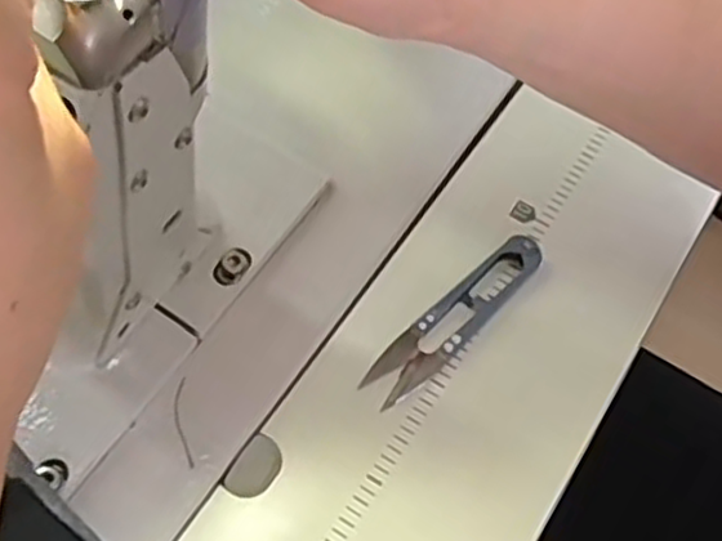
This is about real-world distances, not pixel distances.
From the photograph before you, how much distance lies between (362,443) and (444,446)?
0.107 feet

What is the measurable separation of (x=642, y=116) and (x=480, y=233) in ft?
0.412

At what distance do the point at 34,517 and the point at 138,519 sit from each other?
4.3 centimetres

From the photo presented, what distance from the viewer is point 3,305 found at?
0.475 feet

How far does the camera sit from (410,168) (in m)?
0.409

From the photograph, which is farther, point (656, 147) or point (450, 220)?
point (450, 220)

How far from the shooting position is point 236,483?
0.338 meters

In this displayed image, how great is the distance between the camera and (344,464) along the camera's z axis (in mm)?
346

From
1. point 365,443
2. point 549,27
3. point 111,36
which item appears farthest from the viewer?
point 365,443

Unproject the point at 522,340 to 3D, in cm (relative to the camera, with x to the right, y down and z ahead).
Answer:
(7.0, 3.1, 38.1)

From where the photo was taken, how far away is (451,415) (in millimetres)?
357

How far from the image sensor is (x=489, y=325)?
380mm

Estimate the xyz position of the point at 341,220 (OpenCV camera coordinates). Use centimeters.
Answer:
(-0.9, -2.3, 39.6)

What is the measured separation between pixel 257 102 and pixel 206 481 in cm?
17.6

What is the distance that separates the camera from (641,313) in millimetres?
405

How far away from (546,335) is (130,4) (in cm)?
24.0

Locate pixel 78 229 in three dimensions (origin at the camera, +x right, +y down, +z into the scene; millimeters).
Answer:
(-53, -8, 164)

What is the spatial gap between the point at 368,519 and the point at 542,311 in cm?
12.4

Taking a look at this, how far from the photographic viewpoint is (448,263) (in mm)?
395

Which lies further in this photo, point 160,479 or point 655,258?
point 655,258

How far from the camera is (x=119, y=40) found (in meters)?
0.216

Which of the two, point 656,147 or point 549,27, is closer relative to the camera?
point 549,27

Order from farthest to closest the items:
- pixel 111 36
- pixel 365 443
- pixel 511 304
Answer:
pixel 511 304
pixel 365 443
pixel 111 36
